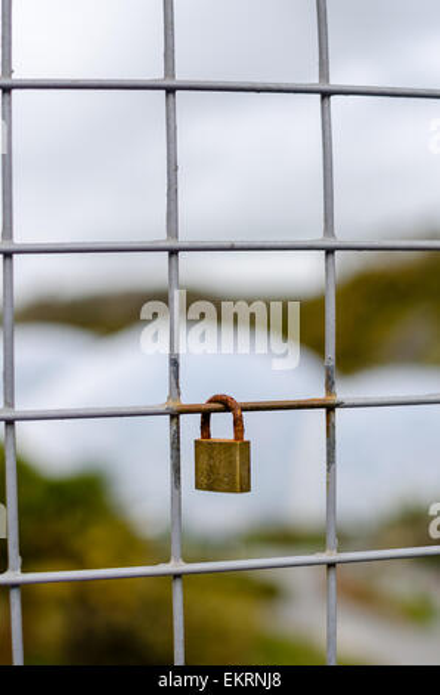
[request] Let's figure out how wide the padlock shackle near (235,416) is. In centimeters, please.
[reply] 1.7cm
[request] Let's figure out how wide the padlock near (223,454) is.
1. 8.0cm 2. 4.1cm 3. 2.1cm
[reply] 3
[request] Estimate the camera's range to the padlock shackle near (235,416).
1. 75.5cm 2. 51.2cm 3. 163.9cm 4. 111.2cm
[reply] 2
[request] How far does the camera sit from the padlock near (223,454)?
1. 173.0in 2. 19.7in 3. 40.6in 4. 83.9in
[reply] 2
